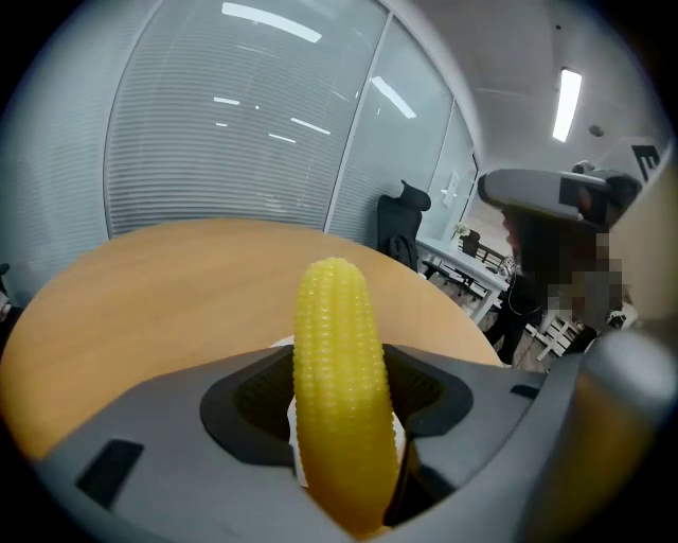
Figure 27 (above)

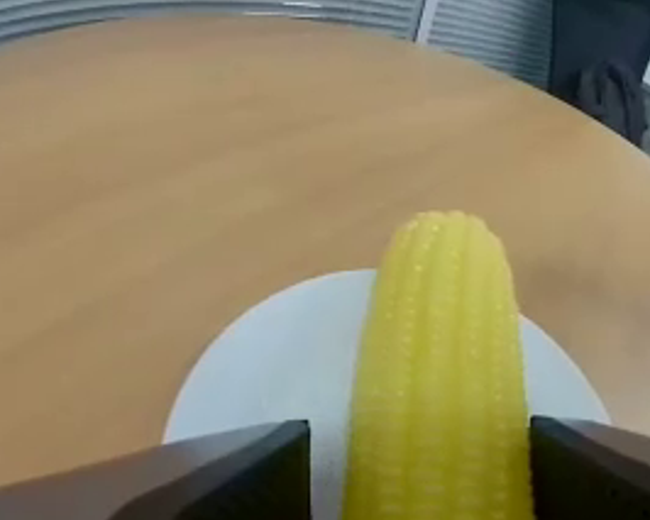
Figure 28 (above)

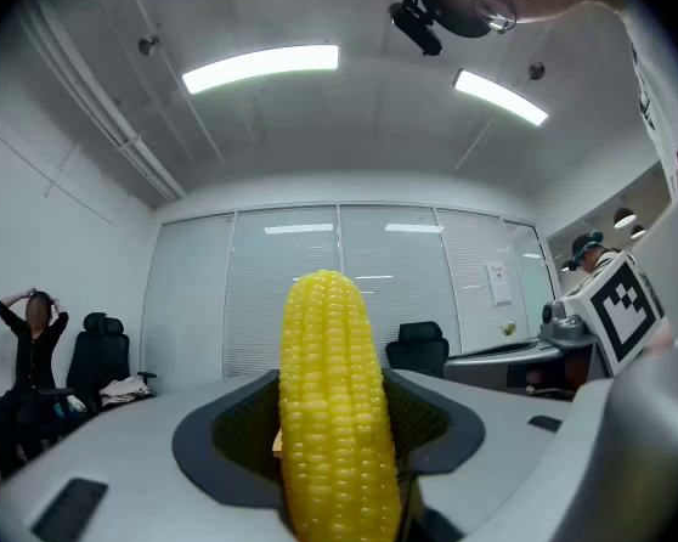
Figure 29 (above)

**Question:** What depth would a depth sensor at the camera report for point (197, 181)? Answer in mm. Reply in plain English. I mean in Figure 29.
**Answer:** It's roughly 1977 mm from the lens.

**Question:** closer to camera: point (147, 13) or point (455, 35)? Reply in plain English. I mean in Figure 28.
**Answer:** It's point (147, 13).

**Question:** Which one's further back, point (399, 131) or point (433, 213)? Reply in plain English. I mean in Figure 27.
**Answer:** It would be point (433, 213).

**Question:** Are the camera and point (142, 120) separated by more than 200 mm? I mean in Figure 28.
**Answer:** Yes.

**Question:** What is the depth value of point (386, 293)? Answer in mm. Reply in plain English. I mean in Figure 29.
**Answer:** Close to 1622 mm.

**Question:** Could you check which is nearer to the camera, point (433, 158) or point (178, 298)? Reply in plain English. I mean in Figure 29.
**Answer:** Should be point (178, 298).

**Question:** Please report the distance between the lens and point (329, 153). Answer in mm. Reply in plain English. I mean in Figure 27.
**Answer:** Roughly 723 mm.

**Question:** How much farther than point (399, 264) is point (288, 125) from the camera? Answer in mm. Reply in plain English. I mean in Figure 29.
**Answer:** by 354 mm

